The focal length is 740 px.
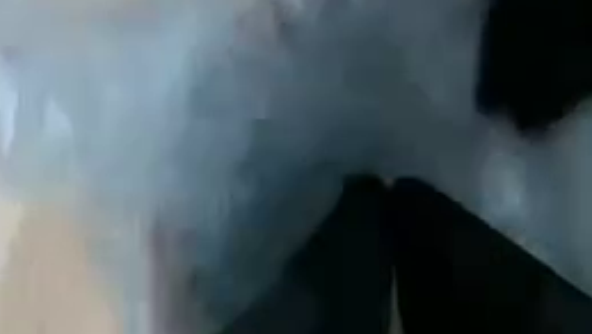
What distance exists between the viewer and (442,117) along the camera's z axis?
12.6cm

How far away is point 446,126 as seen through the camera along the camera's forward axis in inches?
4.97

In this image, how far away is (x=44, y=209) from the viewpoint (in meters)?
0.157

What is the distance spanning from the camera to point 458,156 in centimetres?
12.6

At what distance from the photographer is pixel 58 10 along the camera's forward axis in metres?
0.150

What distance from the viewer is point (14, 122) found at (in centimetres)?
15.2
